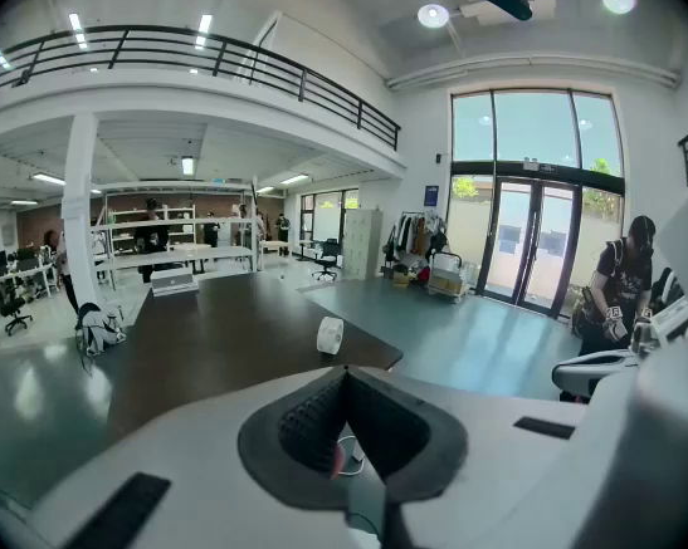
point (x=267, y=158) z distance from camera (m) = 3.52
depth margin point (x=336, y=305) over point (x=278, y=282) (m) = 1.61
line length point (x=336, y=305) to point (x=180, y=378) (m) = 2.46
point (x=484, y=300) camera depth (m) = 3.12
